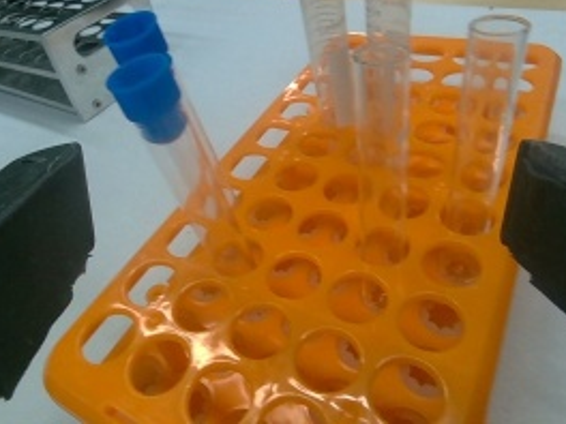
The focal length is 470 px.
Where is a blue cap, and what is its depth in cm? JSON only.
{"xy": [142, 84], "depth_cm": 11.2}
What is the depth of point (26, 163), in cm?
8.1
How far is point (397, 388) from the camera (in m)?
0.12
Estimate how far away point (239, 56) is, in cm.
40.2
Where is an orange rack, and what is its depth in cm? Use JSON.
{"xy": [322, 332], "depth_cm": 13.7}
